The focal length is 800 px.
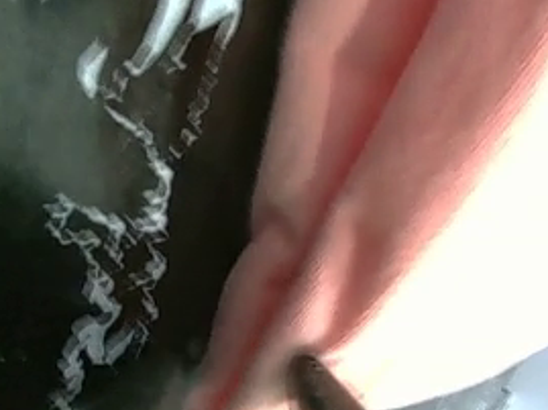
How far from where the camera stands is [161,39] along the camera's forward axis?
10.8 centimetres

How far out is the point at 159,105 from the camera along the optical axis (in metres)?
0.113

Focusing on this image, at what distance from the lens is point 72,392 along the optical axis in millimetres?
129

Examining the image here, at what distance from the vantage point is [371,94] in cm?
12.9

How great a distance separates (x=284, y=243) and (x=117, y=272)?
0.031 meters

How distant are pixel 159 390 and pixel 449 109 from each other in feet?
0.202

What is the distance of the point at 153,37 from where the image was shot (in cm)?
10.6

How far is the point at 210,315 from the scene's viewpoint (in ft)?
0.515

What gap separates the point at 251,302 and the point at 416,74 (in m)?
0.050

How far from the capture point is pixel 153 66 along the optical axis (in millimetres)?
109

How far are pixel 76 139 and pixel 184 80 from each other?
0.021 m

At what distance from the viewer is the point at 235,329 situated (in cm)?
14.7

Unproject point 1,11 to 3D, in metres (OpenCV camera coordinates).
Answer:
(-0.029, -0.020, 0.084)

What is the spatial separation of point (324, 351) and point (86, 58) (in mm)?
71

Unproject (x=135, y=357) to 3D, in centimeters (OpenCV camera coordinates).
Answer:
(-2.5, 2.8, 14.1)

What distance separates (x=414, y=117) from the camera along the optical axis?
126 mm

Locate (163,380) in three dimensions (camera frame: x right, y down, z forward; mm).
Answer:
(-18, 29, 128)
